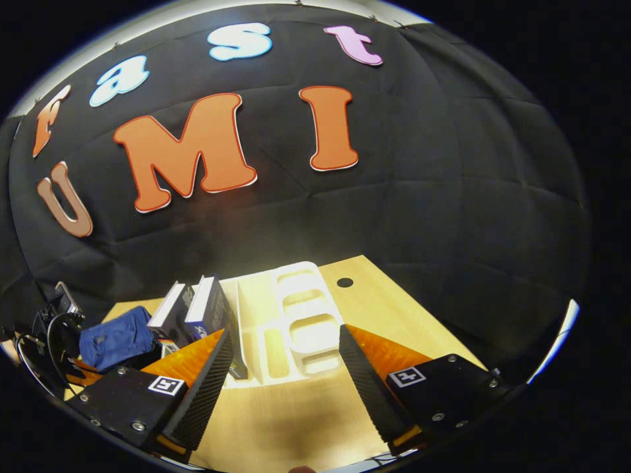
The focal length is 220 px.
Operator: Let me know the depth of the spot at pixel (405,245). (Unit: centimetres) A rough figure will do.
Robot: I'd say 87 cm.
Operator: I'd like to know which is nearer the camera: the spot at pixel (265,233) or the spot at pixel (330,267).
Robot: The spot at pixel (265,233) is closer to the camera.
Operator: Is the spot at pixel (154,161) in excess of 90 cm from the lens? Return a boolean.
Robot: False
